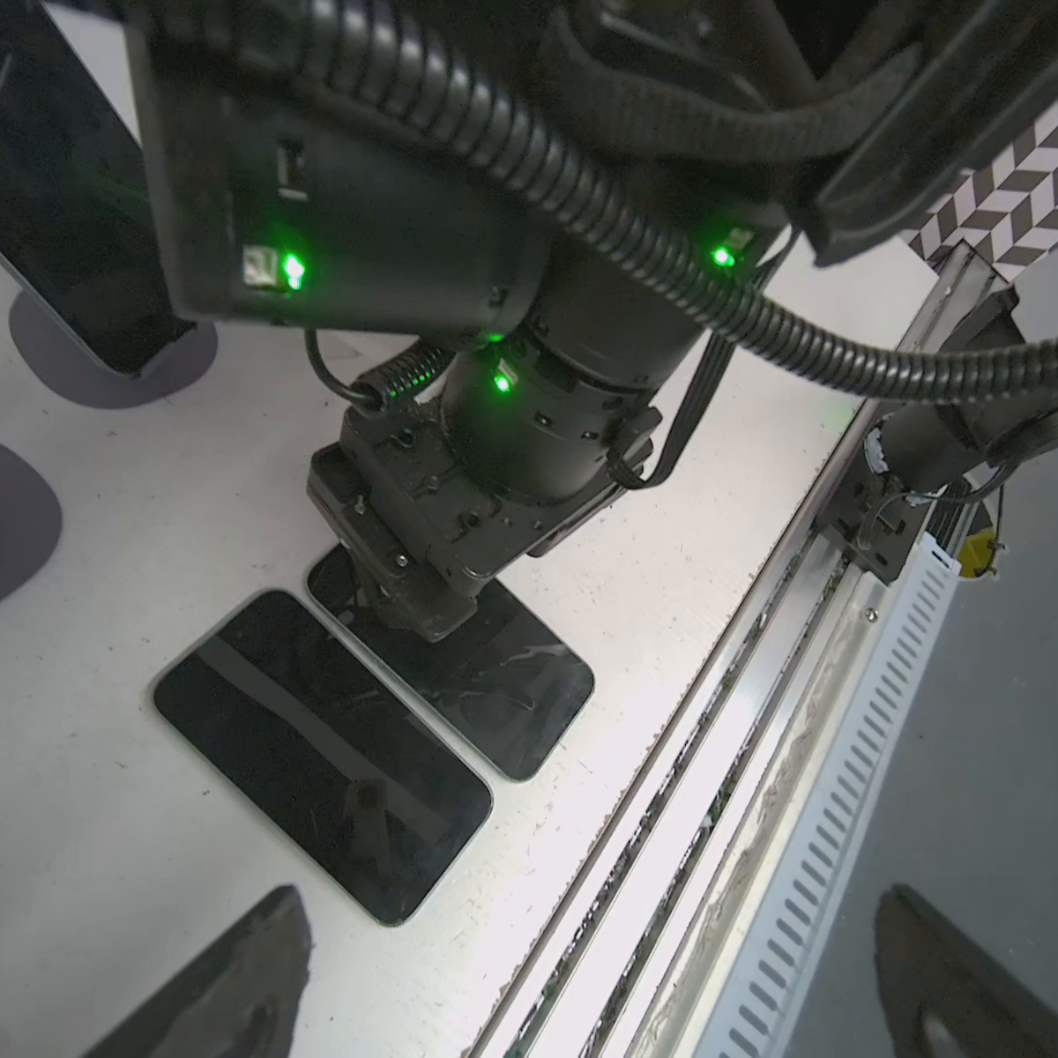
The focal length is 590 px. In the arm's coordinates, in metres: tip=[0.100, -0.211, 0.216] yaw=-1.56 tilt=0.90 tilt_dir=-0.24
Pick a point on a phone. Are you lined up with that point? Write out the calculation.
Phone: at (271, 699)
Going straight down, the gripper lands at: (438, 867)
Error right in the picture ≈ -0.080 m
Error up in the picture ≈ 0.065 m
Picture right, in the arm's axes = (cos(yaw), sin(yaw)) = (cos(-1.56), sin(-1.56)) = (0.011, -1.000)
Picture up, in the arm's axes = (-sin(yaw), cos(yaw)) = (1.000, 0.011)
Move = error right × picture right + error up × picture up = -0.080 × (0.011, -1.000) + 0.065 × (1.000, 0.011) = (0.064, 0.081) m
Target = tip + move = (0.100, -0.211) + (0.064, 0.081) = (0.164, -0.130) m
Distance to move = √(0.064² + 0.081²) = 0.103 m
Lined up (within 0.02 m)? 0.103 ≥ 0.02, so no
